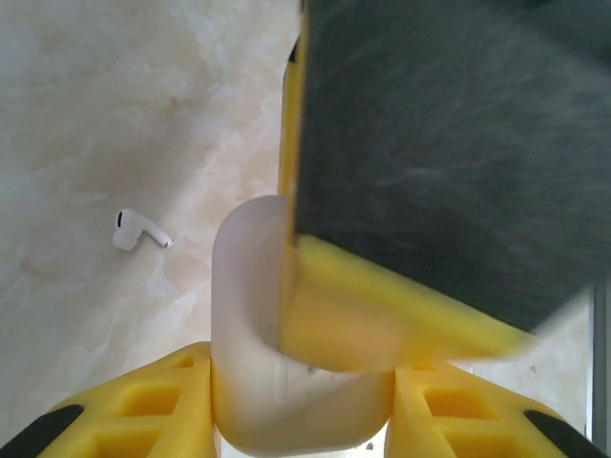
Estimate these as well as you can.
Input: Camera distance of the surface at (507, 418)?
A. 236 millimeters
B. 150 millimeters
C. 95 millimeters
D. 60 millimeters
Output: D
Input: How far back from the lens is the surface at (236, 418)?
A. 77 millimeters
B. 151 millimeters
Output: A
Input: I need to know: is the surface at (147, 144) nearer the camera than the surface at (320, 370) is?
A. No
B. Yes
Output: A
